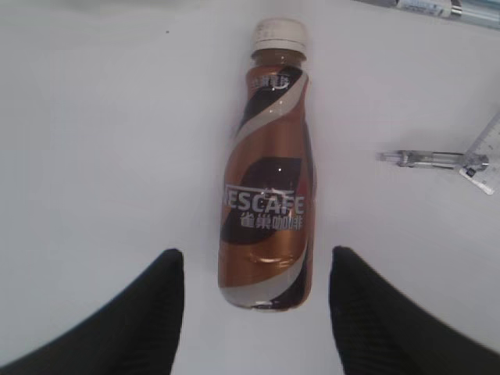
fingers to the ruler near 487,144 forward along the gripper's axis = 0.139 meters
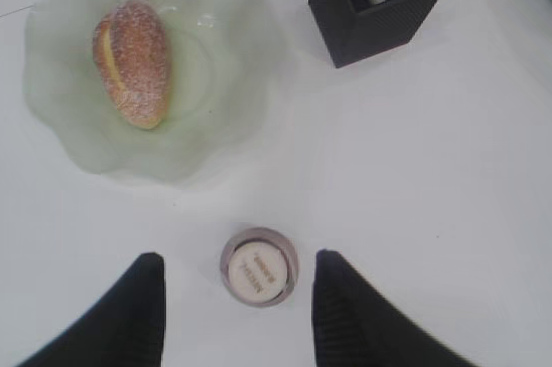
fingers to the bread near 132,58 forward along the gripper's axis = 0.297 meters
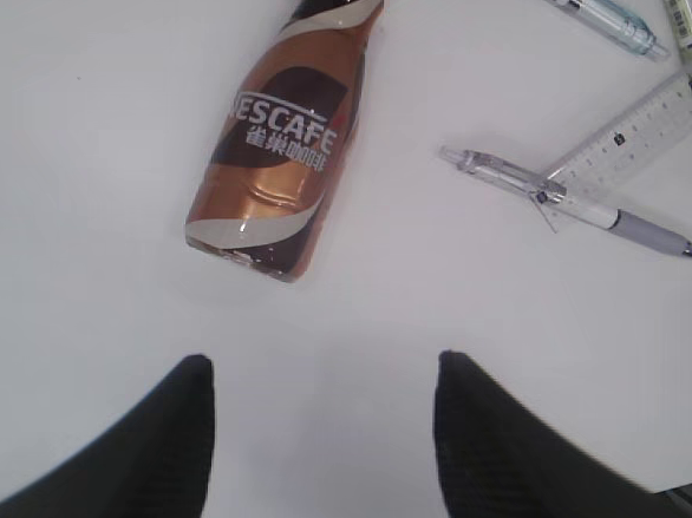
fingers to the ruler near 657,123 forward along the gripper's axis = 0.201 meters
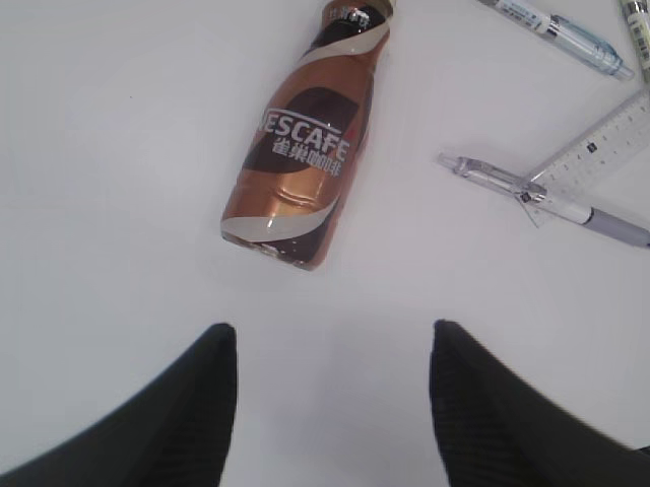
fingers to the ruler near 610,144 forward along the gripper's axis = 0.196 meters
